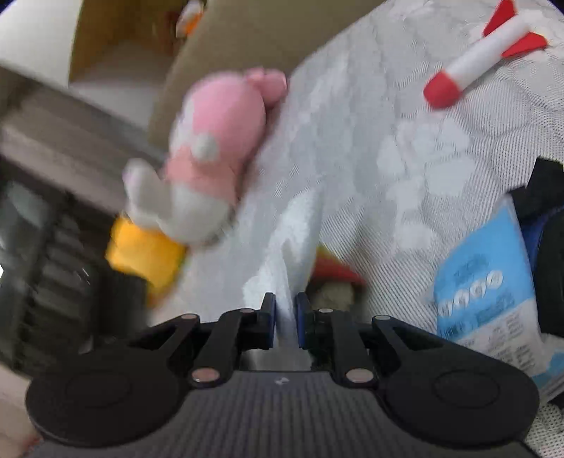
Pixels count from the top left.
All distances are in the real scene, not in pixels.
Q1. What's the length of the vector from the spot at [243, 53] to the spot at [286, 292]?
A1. 75.9 cm

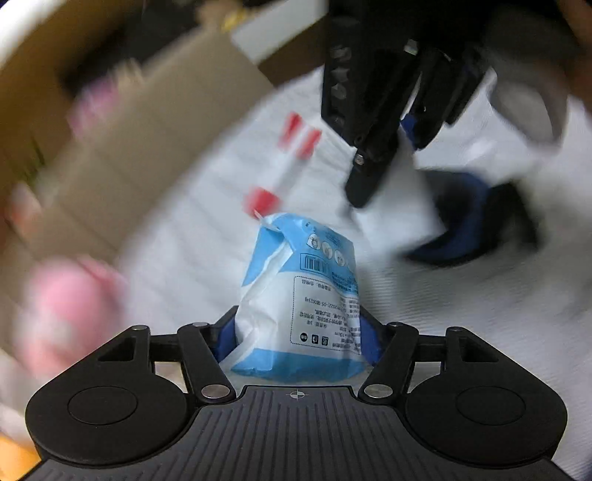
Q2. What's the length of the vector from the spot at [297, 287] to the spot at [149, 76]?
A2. 79.2 cm

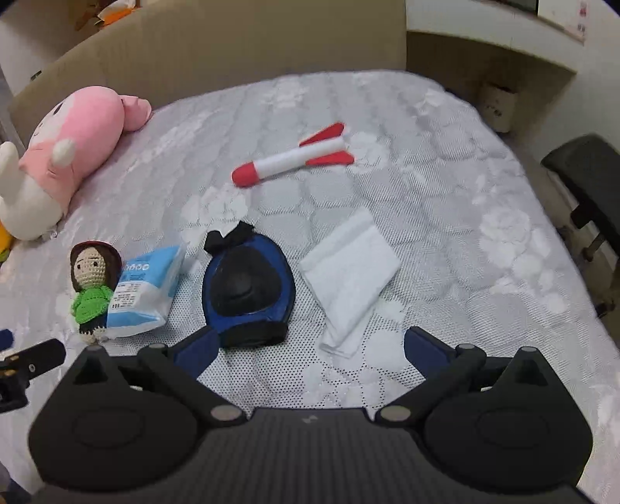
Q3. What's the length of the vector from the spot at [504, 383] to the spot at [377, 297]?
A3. 20.4 cm

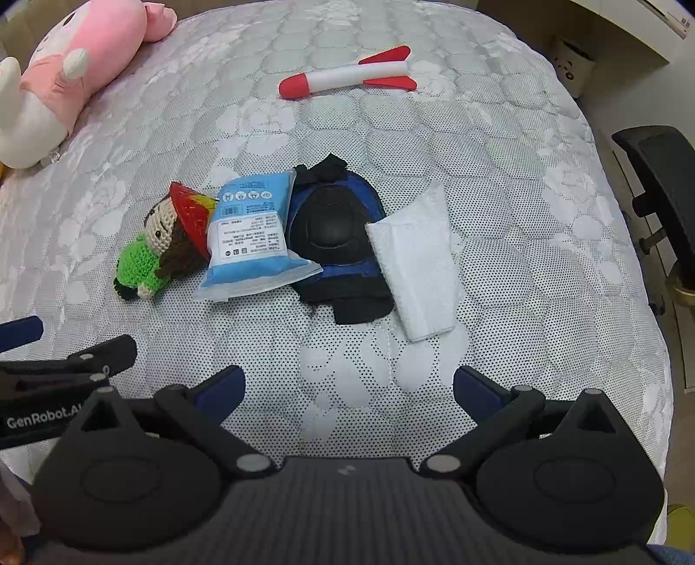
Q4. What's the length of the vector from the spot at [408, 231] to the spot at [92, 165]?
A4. 43.8 cm

